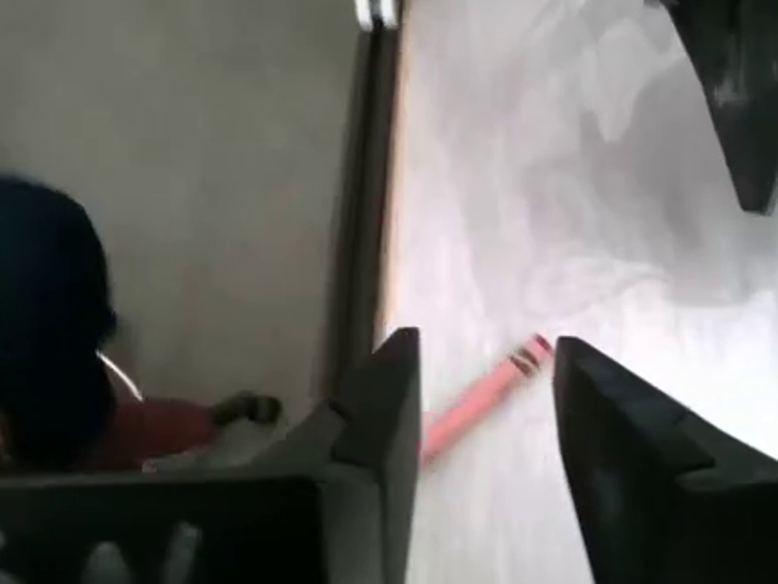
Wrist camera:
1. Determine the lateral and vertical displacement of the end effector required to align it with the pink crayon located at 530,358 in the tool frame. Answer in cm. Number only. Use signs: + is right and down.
2.9, 6.2
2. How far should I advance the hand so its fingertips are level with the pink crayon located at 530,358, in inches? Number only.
4.3
